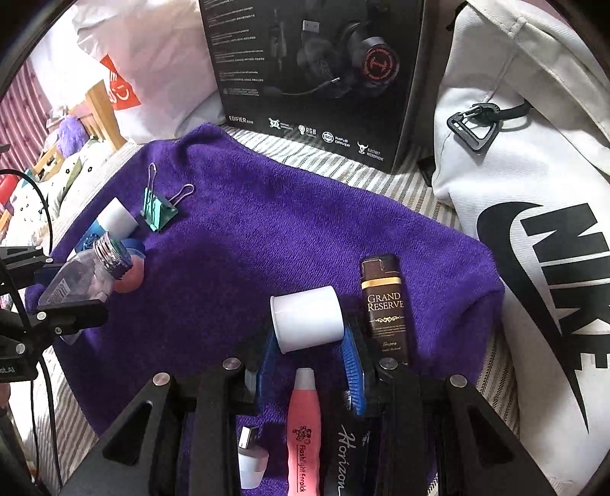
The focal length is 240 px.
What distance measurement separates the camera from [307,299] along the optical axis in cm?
10.9

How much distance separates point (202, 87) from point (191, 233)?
0.629ft

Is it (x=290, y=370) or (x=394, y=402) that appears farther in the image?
(x=290, y=370)

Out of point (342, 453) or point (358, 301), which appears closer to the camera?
point (342, 453)

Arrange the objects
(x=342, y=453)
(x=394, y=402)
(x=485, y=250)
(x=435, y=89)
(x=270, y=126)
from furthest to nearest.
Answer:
(x=270, y=126) → (x=435, y=89) → (x=485, y=250) → (x=342, y=453) → (x=394, y=402)

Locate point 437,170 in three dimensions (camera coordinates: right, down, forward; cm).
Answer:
(10.3, -7.2, 16.0)

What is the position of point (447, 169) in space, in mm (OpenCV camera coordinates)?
(100, -65, 140)

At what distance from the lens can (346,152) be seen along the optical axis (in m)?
0.202

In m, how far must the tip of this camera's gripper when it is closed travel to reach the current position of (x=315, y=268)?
0.035

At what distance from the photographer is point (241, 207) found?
0.569 feet

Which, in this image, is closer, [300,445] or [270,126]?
[300,445]

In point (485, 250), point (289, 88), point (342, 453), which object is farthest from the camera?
point (289, 88)

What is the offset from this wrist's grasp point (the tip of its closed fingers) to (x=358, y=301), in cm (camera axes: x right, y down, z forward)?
(2.7, -1.2, 0.4)

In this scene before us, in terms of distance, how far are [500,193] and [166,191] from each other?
0.868 feet

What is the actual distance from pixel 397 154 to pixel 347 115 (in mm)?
55

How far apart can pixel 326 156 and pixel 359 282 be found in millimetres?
134

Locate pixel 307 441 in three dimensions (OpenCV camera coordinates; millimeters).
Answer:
(-1, 86, 87)

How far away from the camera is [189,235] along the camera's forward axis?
16.3 cm

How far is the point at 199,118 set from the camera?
23.5 centimetres

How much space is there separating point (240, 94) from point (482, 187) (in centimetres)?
24.1

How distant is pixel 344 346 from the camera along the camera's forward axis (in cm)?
10.4

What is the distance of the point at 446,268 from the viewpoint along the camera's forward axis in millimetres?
117

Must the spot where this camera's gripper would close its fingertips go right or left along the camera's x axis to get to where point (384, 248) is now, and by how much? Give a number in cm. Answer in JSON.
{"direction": "right", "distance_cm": 4.4}

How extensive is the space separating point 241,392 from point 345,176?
182mm

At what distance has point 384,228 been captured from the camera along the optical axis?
132 mm

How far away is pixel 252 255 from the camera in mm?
152

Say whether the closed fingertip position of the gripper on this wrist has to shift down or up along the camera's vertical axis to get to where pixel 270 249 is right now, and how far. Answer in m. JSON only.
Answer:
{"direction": "up", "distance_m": 0.043}
